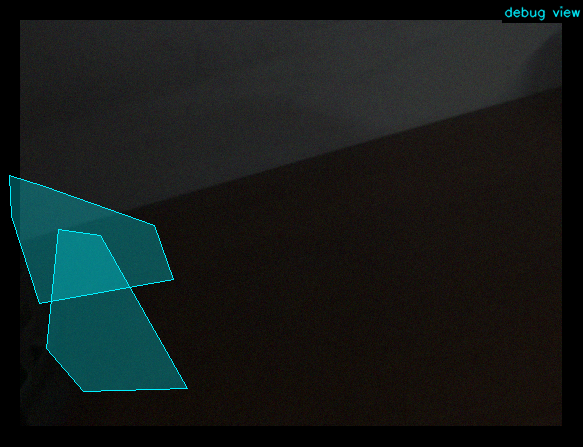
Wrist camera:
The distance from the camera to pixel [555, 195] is 41.8 cm.
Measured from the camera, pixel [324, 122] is 61.7 cm away.
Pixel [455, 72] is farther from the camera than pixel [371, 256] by 14.6 cm.
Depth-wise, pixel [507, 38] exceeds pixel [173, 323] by 11.1 cm.
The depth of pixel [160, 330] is 44.8 cm.
